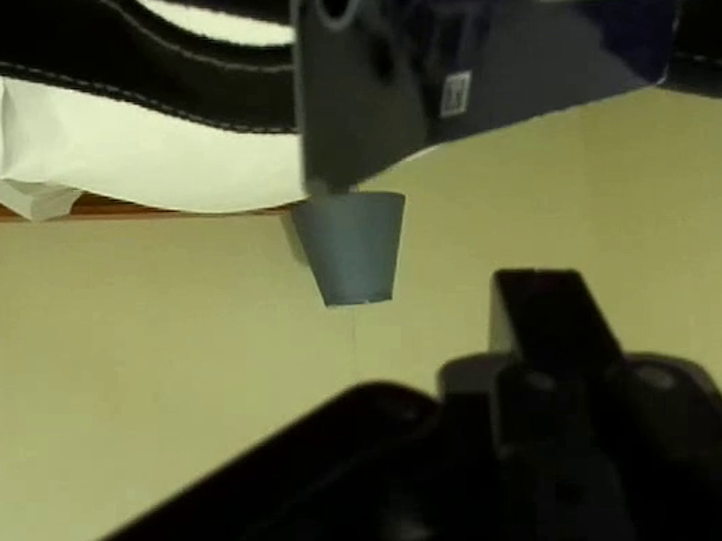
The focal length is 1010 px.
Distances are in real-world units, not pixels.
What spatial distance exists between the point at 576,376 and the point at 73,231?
4.919 ft

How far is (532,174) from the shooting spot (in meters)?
1.997

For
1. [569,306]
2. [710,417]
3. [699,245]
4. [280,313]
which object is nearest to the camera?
[710,417]

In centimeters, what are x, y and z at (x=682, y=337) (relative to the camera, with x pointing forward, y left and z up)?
(191.4, -60.5, -12.6)

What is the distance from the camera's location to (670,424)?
11.8cm

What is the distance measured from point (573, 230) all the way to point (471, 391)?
6.349 feet

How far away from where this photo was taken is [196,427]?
159.5 centimetres

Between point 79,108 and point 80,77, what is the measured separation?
457 mm

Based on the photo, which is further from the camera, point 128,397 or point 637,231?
point 637,231

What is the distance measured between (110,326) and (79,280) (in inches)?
3.39

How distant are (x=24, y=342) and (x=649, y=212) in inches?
45.53

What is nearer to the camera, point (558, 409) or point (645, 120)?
point (558, 409)

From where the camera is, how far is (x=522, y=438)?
11.3cm

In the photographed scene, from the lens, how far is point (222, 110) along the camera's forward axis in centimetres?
29.0

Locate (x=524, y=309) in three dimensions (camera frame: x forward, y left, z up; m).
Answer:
(0.153, -0.025, -0.006)

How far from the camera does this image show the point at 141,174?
0.842m

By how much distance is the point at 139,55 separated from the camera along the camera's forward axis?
289 mm

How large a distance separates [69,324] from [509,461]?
149.5 centimetres

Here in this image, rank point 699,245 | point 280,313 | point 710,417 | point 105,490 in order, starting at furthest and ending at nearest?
point 699,245
point 280,313
point 105,490
point 710,417

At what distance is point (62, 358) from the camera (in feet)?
4.981

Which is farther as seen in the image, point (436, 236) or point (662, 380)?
point (436, 236)

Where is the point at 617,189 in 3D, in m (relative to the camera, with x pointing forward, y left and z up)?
(1.972, -0.503, 0.160)

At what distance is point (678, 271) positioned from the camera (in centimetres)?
190.8
